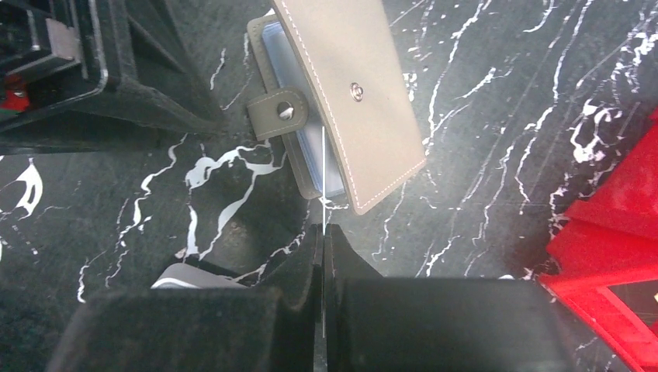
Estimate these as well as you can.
### How far back from the point at column 53, row 53 is the point at column 139, row 141 along the optical axis (mm)?
98 mm

### How far is the point at column 53, row 53 away from the point at column 493, row 53 (mm)?
221 mm

### What is the direct line distance between the point at column 611, row 67 and the point at column 139, row 141 (mm)?
301 mm

### Depth reading at the point at column 542, row 199 (mm)?
232 mm

### Checking: how far is the point at column 464, row 208 from my camera right now (mm)?
223 mm

### How much distance separates the camera from the point at column 611, row 67 (mm)?
225 mm

